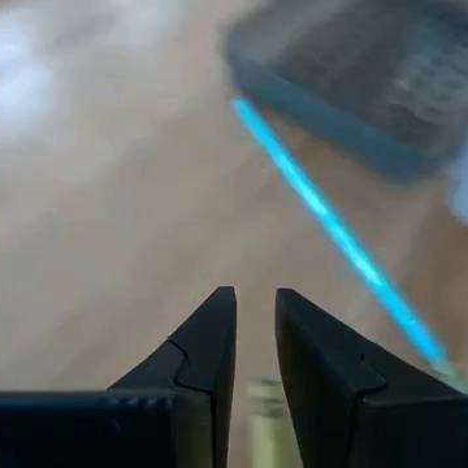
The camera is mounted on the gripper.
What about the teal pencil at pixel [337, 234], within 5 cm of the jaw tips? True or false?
false
